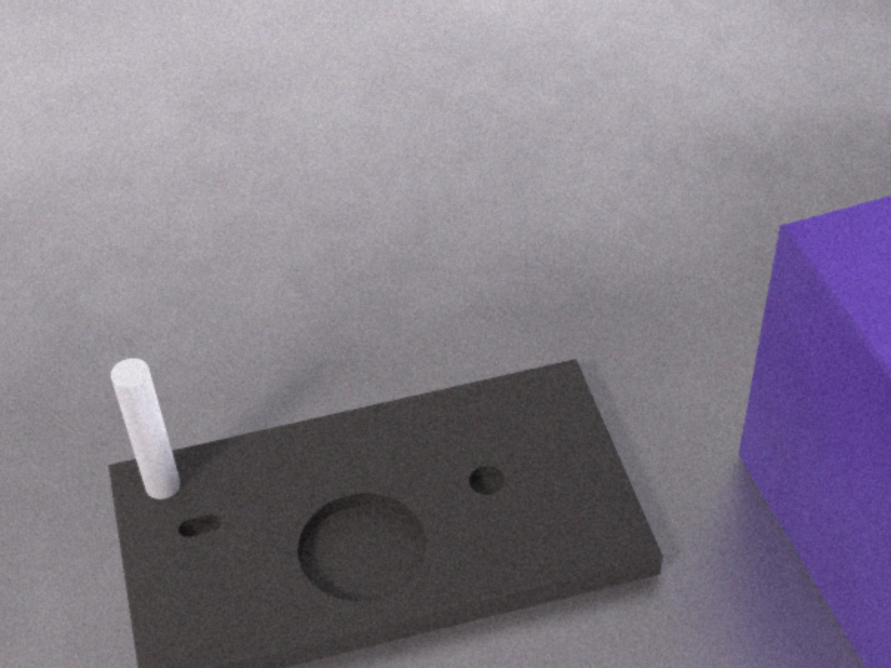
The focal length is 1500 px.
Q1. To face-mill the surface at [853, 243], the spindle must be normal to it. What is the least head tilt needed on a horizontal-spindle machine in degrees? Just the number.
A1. 90

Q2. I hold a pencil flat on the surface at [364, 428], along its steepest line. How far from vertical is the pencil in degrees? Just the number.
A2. 90

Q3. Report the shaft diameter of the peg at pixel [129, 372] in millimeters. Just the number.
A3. 9

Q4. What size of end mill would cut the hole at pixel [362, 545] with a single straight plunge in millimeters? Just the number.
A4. 33

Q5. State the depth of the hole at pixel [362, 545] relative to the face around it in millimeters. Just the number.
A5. 6

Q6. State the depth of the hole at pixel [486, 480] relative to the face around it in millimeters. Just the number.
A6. 5

